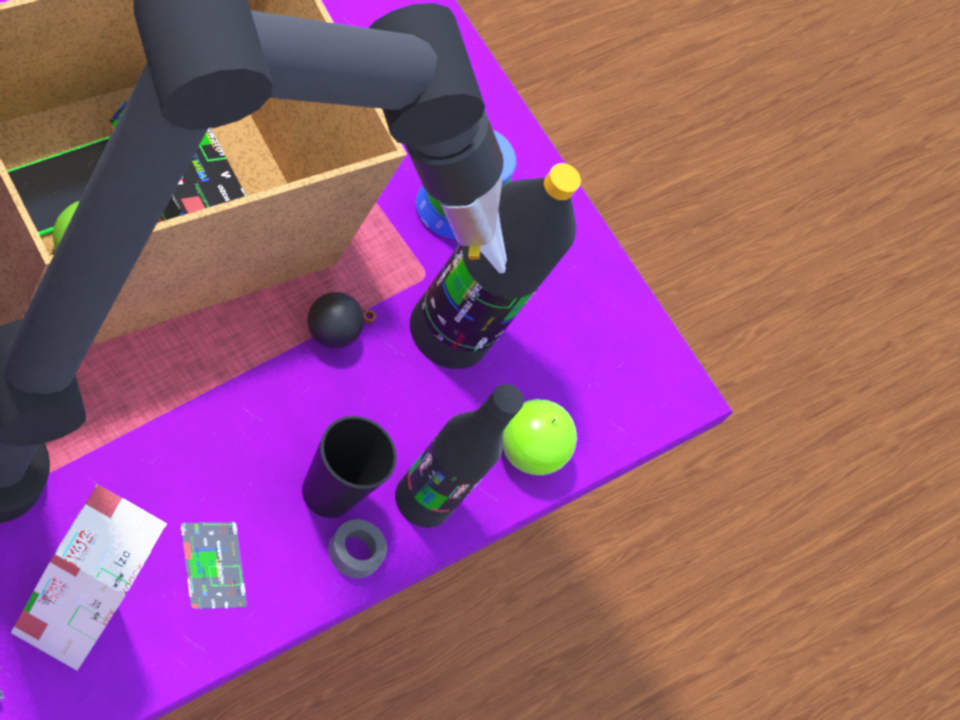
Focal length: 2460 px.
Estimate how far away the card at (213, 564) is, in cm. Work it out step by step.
Actual size ≈ 8.3 cm
Endpoints: (208, 523), (219, 607)
Size in pixels = sqrt((219 - 208)^2 + (607 - 523)^2) = 85 px
Depth = focal length * actual size / size in pixels = 2460 * 8.3 / 85 = 240.2 cm
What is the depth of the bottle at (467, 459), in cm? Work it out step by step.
Actual size ≈ 5.9 cm
Endpoints: (438, 433), (485, 474)
Size in pixels = sqrt((485 - 438)^2 + (474 - 433)^2) = 62 px
Depth = focal length * actual size / size in pixels = 2460 * 5.9 / 62 = 234.1 cm
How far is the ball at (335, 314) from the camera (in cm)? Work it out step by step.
Actual size ≈ 5.5 cm
Endpoints: (335, 292), (335, 348)
Size in pixels = 348 - 292 = 56 px
Depth = focal length * actual size / size in pixels = 2460 * 5.5 / 56 = 241.6 cm
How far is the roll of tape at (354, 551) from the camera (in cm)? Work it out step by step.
Actual size ≈ 5.8 cm
Endpoints: (339, 571), (375, 526)
Size in pixels = sqrt((375 - 339)^2 + (571 - 526)^2) = 58 px
Depth = focal length * actual size / size in pixels = 2460 * 5.8 / 58 = 246.0 cm
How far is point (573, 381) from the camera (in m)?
2.549
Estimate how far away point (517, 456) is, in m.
2.435
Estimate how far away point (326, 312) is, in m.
2.418
